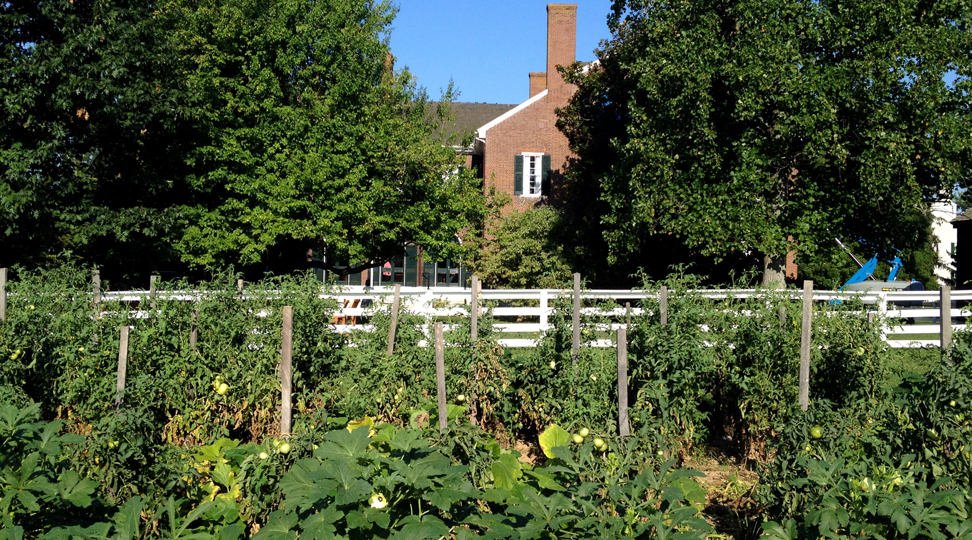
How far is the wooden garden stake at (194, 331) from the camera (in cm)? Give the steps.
Endpoints: (195, 308), (192, 348)
True span ≈ 38.7 cm
Span in the image = √((195 - 192)² + (348 - 308)²) = 40 px
Focal length ≈ 740 px
Distance = focal length × true span / span in the image = 740 × 38.7 / 40 = 716.0 cm
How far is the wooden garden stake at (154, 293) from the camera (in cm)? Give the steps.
Endpoints: (154, 274), (153, 311)
True span ≈ 39.2 cm
Span in the image = √((154 - 153)² + (311 - 274)²) = 37 px
Distance = focal length × true span / span in the image = 740 × 39.2 / 37 = 784.0 cm
